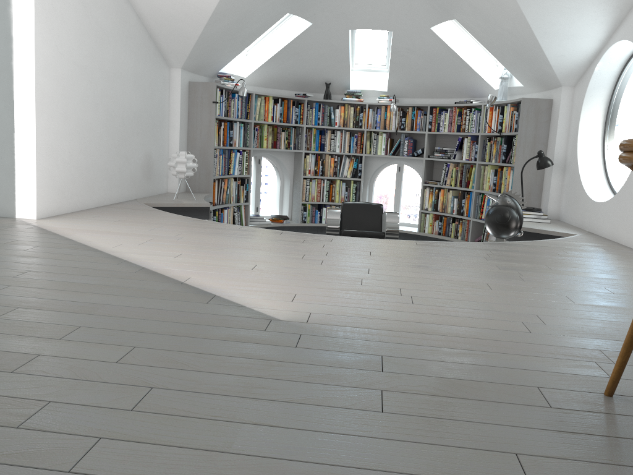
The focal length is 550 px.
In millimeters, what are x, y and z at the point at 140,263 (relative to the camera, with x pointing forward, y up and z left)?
(2900, -223, 934)

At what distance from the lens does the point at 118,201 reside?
5.41 metres

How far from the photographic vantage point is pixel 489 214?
196 inches

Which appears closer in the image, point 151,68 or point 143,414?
point 143,414

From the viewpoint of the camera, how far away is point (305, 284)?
265cm

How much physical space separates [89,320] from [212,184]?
5.00m

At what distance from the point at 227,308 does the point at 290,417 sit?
906 millimetres

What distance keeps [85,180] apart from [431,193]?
493 cm

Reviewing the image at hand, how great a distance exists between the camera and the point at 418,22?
22.8 ft

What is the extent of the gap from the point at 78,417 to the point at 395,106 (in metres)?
7.12

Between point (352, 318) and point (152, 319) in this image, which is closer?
point (152, 319)

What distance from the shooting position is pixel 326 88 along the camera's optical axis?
324 inches

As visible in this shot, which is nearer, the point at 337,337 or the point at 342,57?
the point at 337,337

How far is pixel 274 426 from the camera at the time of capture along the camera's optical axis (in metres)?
1.31

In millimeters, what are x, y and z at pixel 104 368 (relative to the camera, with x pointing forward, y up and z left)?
(1572, -424, 609)

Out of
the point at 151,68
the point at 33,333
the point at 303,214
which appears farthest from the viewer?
the point at 303,214

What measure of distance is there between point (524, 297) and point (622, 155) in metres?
1.45

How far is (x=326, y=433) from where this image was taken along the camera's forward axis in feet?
4.23

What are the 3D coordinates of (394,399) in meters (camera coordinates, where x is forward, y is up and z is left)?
(1.49, -0.48, -0.21)

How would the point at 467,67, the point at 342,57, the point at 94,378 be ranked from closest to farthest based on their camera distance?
the point at 94,378 < the point at 467,67 < the point at 342,57

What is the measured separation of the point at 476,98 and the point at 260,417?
23.7 feet

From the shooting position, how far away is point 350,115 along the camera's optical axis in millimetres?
8323

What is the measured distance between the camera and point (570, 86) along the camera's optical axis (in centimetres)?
602
